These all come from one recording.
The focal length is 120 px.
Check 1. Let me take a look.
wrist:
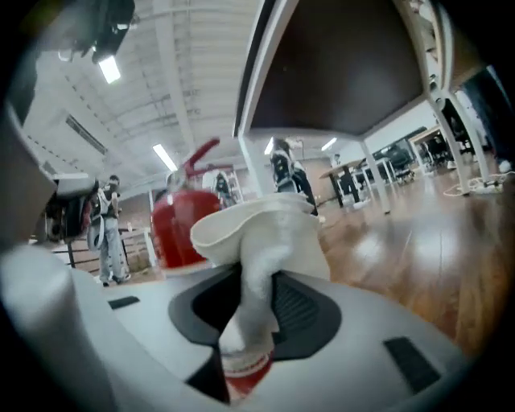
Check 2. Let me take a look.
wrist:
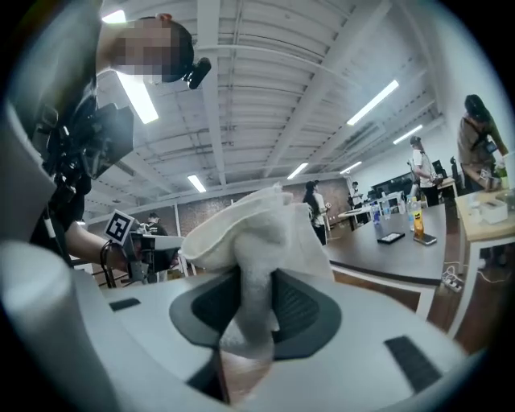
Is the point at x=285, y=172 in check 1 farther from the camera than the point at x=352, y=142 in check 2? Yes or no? no
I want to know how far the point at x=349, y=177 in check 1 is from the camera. roughly 5.8 ft
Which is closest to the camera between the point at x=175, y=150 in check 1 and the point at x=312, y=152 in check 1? the point at x=175, y=150 in check 1
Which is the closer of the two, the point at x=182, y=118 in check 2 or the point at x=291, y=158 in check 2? the point at x=182, y=118 in check 2
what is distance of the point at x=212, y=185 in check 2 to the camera roughly 13.2 ft
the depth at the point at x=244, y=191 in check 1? roughly 13.0 ft
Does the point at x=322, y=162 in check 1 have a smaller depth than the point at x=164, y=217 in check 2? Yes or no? no
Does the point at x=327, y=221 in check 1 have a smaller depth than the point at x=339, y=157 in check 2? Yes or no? yes
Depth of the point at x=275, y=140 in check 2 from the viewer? roughly 8.9 ft
